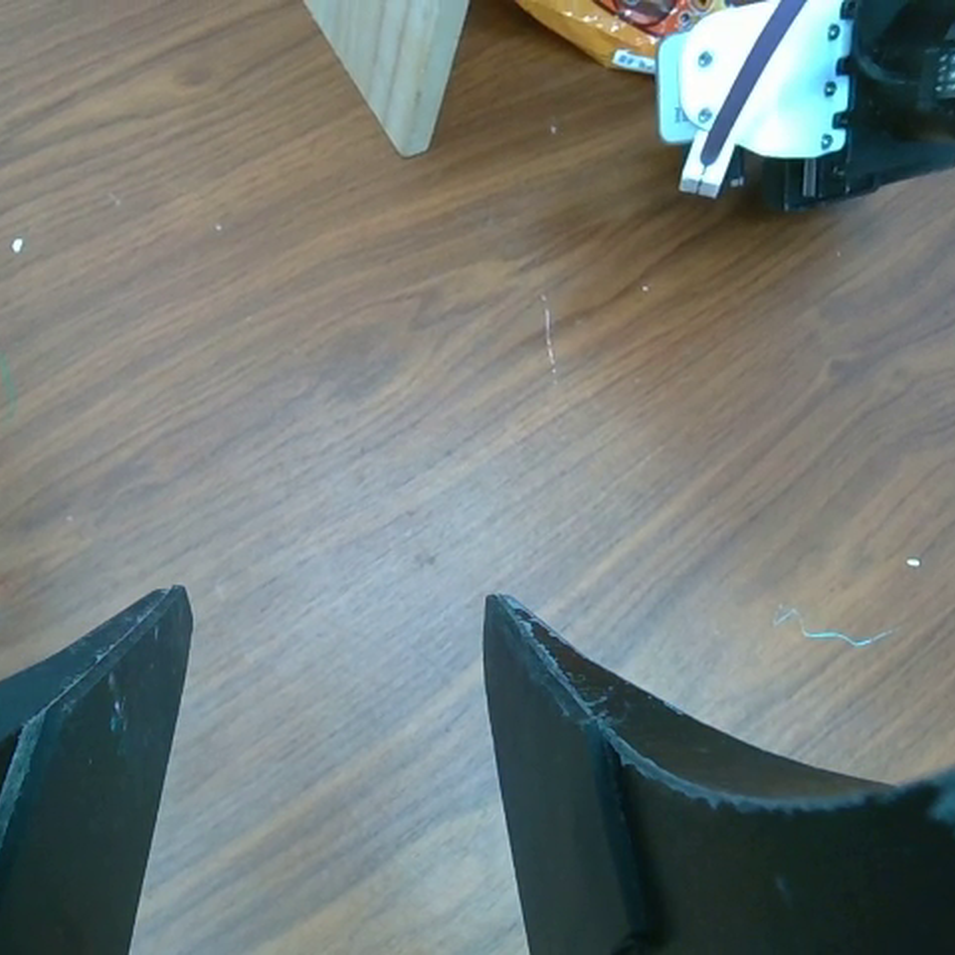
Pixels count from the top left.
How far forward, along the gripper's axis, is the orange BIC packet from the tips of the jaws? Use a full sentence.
Only counting the approach direction, the orange BIC packet is forward of the fingertip plane by 35.1 centimetres.
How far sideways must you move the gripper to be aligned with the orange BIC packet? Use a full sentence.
Seen from the wrist camera, the orange BIC packet is offset from the fingertips by 13.3 centimetres to the right.
